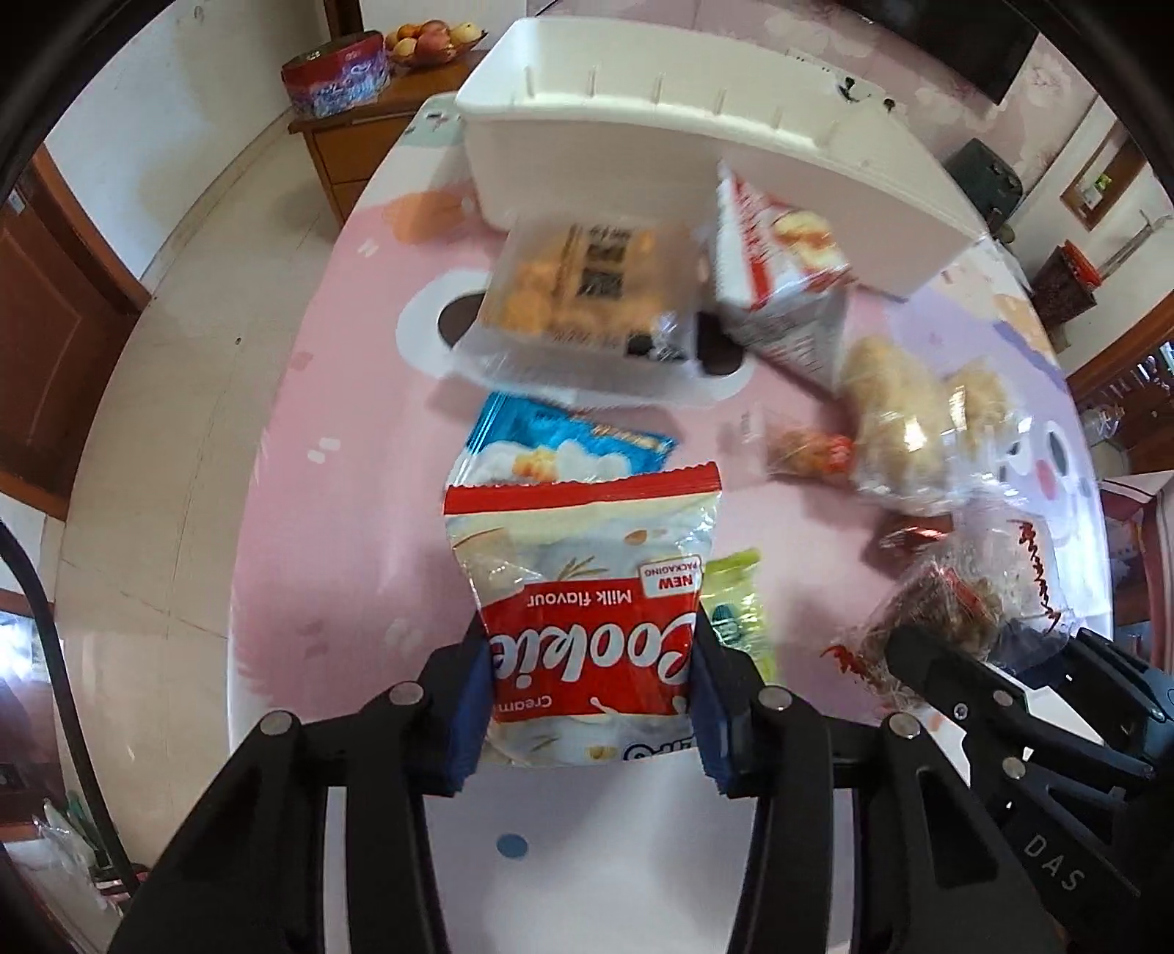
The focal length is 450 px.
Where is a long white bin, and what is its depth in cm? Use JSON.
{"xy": [661, 169], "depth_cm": 16.8}
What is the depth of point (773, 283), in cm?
13.9
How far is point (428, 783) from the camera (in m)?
0.064
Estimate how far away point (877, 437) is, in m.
0.156
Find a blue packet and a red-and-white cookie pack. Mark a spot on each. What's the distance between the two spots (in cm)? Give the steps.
Blue packet: at (566, 441), depth ≈ 16.3 cm
Red-and-white cookie pack: at (588, 588), depth ≈ 10.0 cm
Difference in the image plane ≈ 4.1 cm
Depth difference = 16.3 − 10.0 = 6.3 cm
Straight-line distance = √(difference in the image plane² + depth difference²) = √(4.1² + 6.3²) = 7.5 cm
